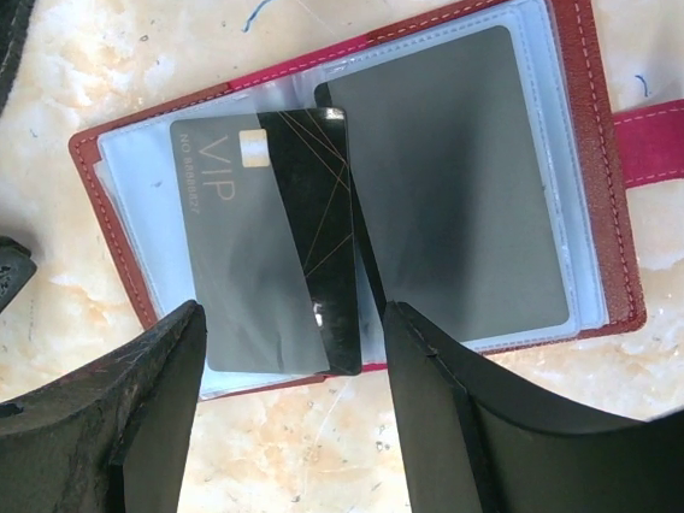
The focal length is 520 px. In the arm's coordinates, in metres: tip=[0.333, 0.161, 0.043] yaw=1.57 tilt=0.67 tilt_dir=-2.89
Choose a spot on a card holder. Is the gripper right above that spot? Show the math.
Card holder: pixel (582, 167)
Spot straight below the gripper: (308, 290)
Gap right in the image ≈ 0.075 m
Gap up in the image ≈ 0.041 m
Image right, in the arm's axes = (cos(yaw), sin(yaw)) = (cos(1.57), sin(1.57)) = (0.001, 1.000)
Image up, in the arm's axes = (-sin(yaw), cos(yaw)) = (-1.000, 0.001)
Move = gap right × image right + gap up × image up = 0.075 × (0.001, 1.000) + 0.041 × (-1.000, 0.001) = (-0.041, 0.075) m
New position = tip + move = (0.333, 0.161) + (-0.041, 0.075) = (0.292, 0.236) m
Length of the move = √((-0.041)² + 0.075²) = 0.085 m
Lined up (within 0.02 m)? 0.085 ≥ 0.02, so no
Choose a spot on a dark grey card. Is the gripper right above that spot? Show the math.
Dark grey card: pixel (443, 157)
Spot straight below the gripper: (308, 290)
Gap right in the image ≈ 0.038 m
Gap up in the image ≈ 0.043 m
Image right, in the arm's axes = (cos(yaw), sin(yaw)) = (cos(1.57), sin(1.57)) = (0.001, 1.000)
Image up, in the arm's axes = (-sin(yaw), cos(yaw)) = (-1.000, 0.001)
Move = gap right × image right + gap up × image up = 0.038 × (0.001, 1.000) + 0.043 × (-1.000, 0.001) = (-0.043, 0.038) m
New position = tip + move = (0.333, 0.161) + (-0.043, 0.038) = (0.290, 0.199) m
Length of the move = √((-0.043)² + 0.038²) = 0.057 m
Lined up (within 0.02 m)? 0.057 ≥ 0.02, so no
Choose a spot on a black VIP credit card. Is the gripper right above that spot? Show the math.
Black VIP credit card: pixel (263, 169)
Spot straight below the gripper: (308, 290)
Gap right in the image ≈ -0.014 m
Gap up in the image ≈ 0.039 m
Image right, in the arm's axes = (cos(yaw), sin(yaw)) = (cos(1.57), sin(1.57)) = (0.001, 1.000)
Image up, in the arm's axes = (-sin(yaw), cos(yaw)) = (-1.000, 0.001)
Move = gap right × image right + gap up × image up = -0.014 × (0.001, 1.000) + 0.039 × (-1.000, 0.001) = (-0.039, -0.014) m
New position = tip + move = (0.333, 0.161) + (-0.039, -0.014) = (0.294, 0.147) m
Length of the move = √((-0.039)² + (-0.014)²) = 0.041 m
Lined up (within 0.02 m)? 0.041 ≥ 0.02, so no
